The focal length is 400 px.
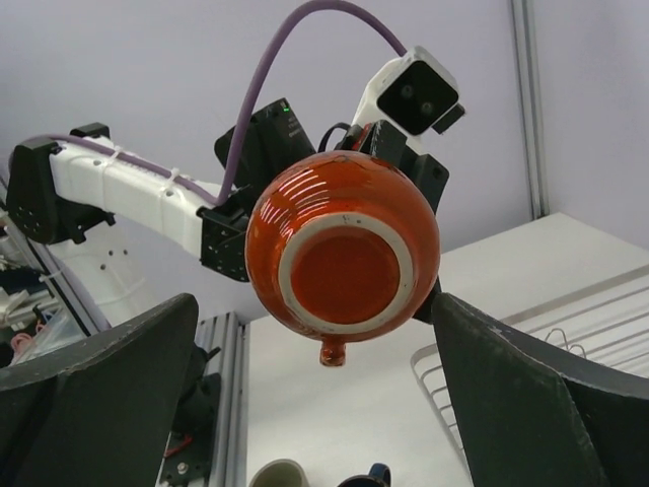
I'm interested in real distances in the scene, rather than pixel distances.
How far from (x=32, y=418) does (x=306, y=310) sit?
10.1cm

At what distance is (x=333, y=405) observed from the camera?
22.38 inches

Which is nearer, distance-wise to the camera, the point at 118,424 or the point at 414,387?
the point at 118,424

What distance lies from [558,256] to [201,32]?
2.458 feet

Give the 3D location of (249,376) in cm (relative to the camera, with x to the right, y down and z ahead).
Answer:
(-12.8, 22.3, 68.0)

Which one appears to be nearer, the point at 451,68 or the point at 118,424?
the point at 118,424

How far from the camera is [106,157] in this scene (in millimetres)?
395

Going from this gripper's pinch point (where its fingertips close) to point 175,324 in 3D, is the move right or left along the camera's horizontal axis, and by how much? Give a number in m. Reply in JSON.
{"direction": "left", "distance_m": 0.044}

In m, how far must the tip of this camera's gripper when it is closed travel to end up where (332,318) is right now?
0.014

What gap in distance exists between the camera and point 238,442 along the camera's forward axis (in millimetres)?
557

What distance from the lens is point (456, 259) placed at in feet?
2.667

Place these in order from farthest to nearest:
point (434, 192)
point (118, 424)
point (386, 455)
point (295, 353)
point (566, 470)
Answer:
point (295, 353) > point (386, 455) > point (434, 192) > point (118, 424) > point (566, 470)

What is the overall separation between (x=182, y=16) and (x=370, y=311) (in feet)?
2.326

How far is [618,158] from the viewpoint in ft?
2.134

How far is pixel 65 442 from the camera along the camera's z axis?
0.073m

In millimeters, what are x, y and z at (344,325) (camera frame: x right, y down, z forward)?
(8, 31, 159)

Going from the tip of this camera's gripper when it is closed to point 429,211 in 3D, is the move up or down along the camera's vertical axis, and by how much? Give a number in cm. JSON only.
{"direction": "up", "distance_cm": 3.5}

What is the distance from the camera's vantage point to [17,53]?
65.5 centimetres

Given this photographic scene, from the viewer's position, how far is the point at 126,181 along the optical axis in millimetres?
382

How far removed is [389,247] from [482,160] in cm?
78.8

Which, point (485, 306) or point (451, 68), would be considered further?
point (451, 68)

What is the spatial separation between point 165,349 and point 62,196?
37.8cm

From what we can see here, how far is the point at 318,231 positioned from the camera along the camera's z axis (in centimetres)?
15.0

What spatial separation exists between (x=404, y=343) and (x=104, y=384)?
1.942 feet

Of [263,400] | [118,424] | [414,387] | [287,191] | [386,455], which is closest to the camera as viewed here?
[118,424]

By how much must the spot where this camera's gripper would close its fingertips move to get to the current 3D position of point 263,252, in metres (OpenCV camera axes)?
(-0.021, -0.018, 0.011)

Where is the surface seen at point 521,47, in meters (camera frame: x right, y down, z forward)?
(0.378, -0.382, 0.752)
